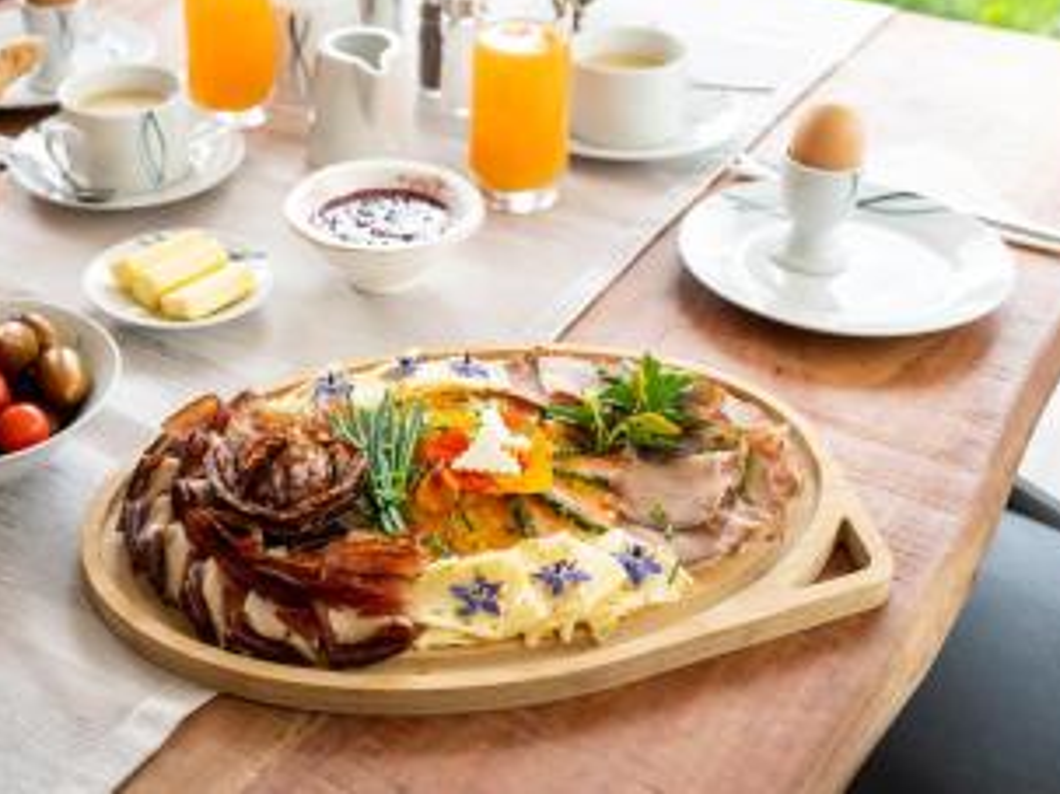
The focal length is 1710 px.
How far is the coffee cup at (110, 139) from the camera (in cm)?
147.1
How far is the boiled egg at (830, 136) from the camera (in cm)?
129.1
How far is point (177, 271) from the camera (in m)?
1.297
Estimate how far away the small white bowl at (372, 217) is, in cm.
134.4
